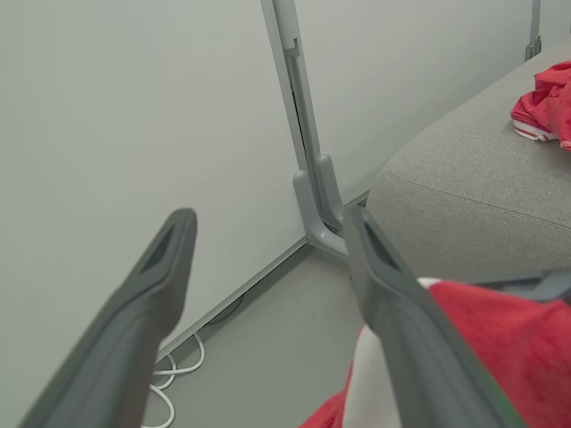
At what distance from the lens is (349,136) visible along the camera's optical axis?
0.887 meters

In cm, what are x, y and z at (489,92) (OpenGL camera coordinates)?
(36.4, 21.7, -66.5)

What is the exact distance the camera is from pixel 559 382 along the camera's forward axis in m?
0.069

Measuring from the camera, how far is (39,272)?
1.772 ft

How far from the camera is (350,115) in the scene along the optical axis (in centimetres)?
86.7

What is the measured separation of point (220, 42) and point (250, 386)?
1.969 feet

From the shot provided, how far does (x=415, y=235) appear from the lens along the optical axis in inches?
20.40

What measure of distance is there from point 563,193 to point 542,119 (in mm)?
110

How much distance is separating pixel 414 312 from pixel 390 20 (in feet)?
3.065

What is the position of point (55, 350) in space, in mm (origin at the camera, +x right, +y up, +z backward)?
(-354, -211, -588)

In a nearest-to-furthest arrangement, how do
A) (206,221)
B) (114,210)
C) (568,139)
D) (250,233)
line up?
(568,139) < (114,210) < (206,221) < (250,233)

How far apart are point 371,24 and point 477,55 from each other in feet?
1.685

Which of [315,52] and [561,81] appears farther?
[315,52]

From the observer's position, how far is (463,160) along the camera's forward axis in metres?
0.499

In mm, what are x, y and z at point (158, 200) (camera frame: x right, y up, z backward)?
(-209, 23, -626)

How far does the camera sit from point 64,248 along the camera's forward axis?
55.3 centimetres

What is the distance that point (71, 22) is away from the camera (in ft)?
1.545

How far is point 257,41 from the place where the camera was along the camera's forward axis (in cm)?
65.7

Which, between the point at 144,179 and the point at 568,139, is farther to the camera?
the point at 144,179

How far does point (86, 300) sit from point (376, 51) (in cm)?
77.2

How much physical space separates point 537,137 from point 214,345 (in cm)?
66.5

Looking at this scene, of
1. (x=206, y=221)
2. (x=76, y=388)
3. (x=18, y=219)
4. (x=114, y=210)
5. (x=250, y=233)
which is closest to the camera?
(x=76, y=388)
